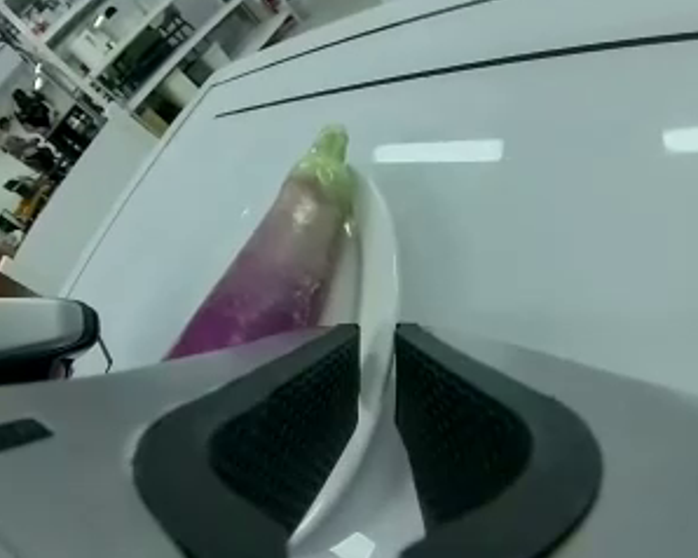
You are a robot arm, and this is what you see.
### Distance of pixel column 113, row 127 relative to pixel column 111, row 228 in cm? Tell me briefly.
The distance is about 32.2 cm.

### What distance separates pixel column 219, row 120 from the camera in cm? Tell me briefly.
The depth is 34.0 cm.

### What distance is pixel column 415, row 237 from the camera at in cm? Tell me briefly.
It's 13.9 cm away.

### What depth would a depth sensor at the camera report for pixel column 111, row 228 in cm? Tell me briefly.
Around 39.4 cm.

